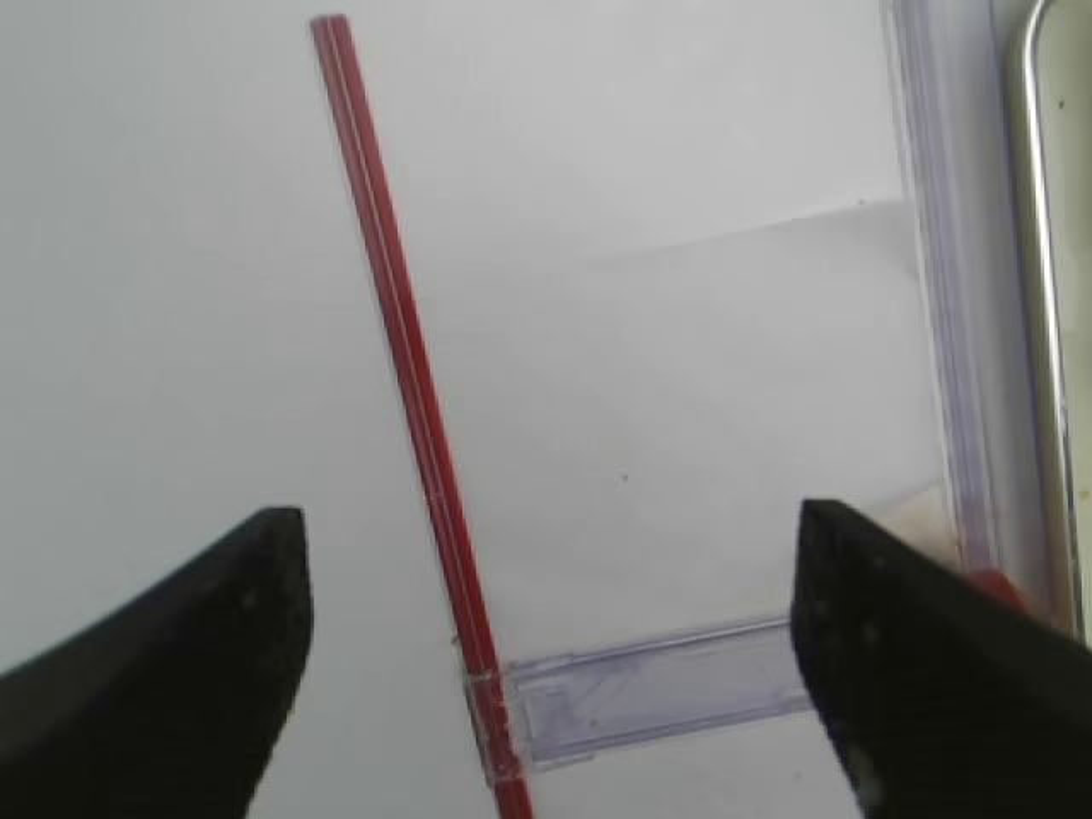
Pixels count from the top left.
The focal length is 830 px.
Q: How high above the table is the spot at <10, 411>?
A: 0.0 inches
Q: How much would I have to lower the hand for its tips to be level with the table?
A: 5.7 inches
